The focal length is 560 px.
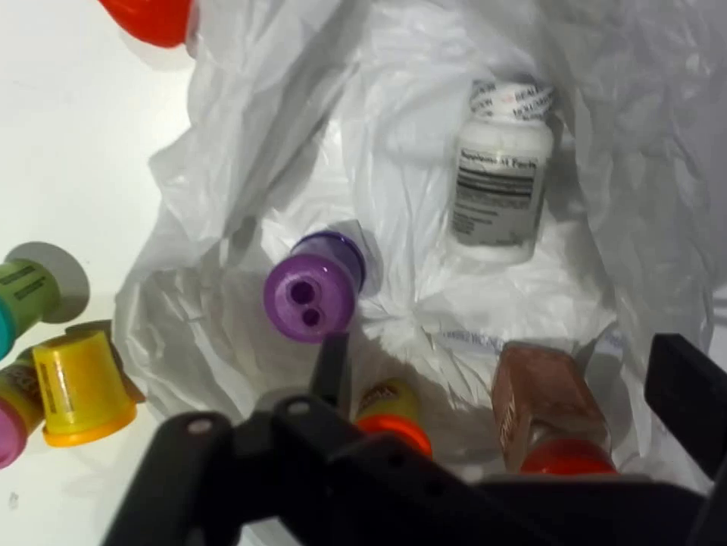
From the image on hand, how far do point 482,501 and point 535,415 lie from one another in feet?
0.641

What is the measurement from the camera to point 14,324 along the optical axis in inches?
11.90

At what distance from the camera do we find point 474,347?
1.079 ft

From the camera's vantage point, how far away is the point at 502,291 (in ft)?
1.039

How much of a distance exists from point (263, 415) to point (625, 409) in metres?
0.238

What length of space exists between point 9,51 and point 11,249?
112mm

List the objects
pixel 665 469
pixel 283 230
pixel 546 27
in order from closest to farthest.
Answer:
1. pixel 546 27
2. pixel 665 469
3. pixel 283 230

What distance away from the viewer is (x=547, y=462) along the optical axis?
0.787 feet

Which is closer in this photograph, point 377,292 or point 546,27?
point 546,27

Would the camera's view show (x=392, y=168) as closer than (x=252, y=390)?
No

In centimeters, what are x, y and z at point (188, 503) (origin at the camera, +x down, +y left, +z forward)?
(3.6, 2.7, 8.9)

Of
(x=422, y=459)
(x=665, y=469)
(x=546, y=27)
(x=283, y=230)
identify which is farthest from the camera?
(x=283, y=230)

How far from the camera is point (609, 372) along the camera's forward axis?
0.308 metres

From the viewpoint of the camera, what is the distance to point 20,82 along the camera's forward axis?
0.308 metres

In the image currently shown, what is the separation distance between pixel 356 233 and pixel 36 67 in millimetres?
188

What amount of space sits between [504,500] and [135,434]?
0.351 metres

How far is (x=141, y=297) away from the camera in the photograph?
0.247m

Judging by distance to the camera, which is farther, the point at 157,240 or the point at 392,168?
the point at 392,168

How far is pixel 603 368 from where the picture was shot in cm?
31.0

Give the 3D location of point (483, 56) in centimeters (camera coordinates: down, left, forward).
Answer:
(-10.8, -6.0, 27.4)

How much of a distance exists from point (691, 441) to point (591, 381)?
0.186 m

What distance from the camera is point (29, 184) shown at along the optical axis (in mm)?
327

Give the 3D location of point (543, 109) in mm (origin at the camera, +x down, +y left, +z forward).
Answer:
(-75, -82, 250)
